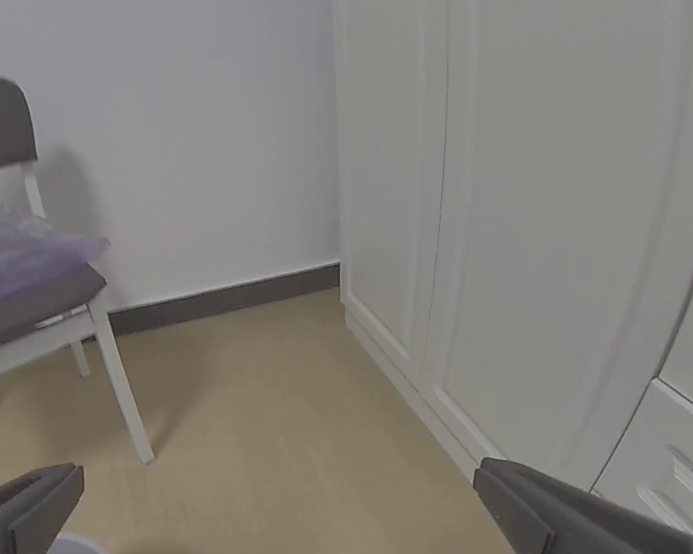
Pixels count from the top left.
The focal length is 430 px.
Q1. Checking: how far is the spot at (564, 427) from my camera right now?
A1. 53.3cm

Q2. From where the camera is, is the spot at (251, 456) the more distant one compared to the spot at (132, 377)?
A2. no

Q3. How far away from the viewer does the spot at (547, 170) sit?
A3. 48.4cm

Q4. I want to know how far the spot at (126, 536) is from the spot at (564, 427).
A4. 73.6cm

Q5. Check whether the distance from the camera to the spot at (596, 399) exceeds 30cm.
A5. yes

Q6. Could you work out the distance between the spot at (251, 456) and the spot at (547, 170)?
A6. 74.1cm

